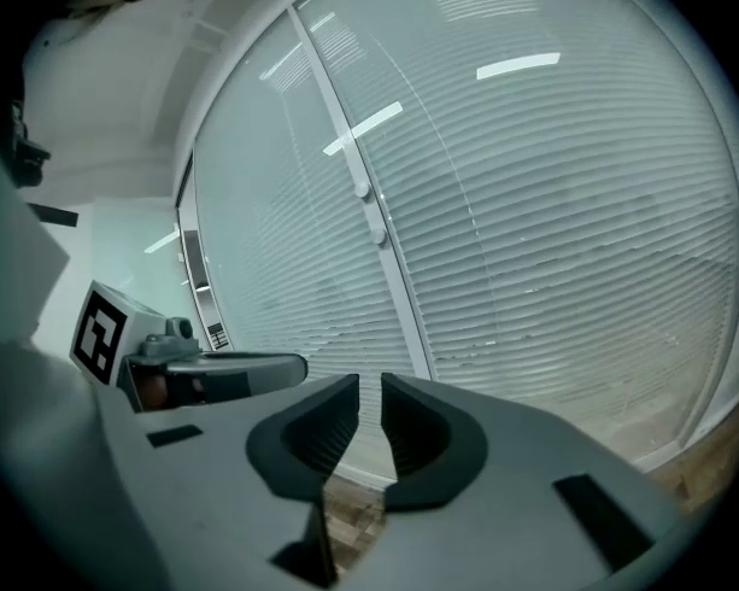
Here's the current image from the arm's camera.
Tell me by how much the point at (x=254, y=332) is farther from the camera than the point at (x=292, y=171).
Approximately 326 mm

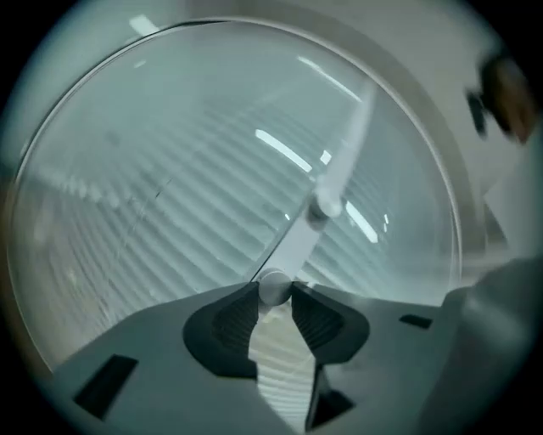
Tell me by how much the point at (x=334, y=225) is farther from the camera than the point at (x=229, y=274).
Approximately 46 mm

